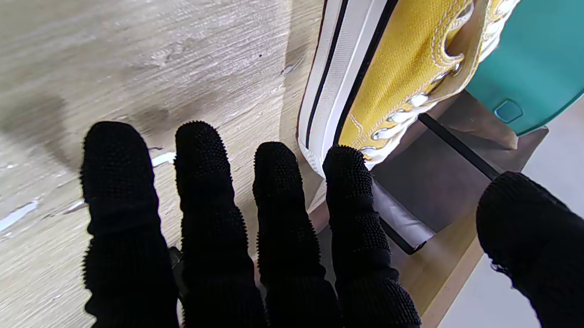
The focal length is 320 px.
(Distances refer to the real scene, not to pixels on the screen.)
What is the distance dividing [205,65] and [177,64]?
1.3cm

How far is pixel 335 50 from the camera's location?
0.525 ft

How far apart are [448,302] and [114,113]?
25.3 cm

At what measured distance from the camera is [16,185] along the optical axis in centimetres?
9.7

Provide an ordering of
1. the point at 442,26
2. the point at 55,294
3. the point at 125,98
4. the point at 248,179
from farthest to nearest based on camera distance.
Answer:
the point at 248,179
the point at 55,294
the point at 442,26
the point at 125,98

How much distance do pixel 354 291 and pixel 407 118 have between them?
0.411 feet

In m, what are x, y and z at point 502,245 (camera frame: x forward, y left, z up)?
(0.078, -0.050, -0.019)

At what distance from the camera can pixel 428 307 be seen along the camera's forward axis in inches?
9.44

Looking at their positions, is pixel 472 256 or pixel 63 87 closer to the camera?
pixel 63 87

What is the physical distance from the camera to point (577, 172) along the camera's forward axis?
25.56 inches

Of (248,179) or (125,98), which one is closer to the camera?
(125,98)

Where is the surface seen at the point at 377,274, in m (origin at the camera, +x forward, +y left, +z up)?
(0.109, -0.029, -0.037)

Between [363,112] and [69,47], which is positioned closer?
[69,47]

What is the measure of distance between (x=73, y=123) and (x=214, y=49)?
0.176 feet

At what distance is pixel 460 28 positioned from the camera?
147mm

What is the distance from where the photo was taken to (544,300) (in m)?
0.067

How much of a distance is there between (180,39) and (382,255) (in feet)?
0.330

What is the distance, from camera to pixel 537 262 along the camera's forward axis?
7.0 centimetres

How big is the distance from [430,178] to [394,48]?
20.31 inches

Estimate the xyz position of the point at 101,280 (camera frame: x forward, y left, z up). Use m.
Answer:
(0.084, 0.051, -0.031)

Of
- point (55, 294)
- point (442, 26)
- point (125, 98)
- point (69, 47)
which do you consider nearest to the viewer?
point (69, 47)

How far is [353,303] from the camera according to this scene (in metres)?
0.104

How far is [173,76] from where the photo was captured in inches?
4.48
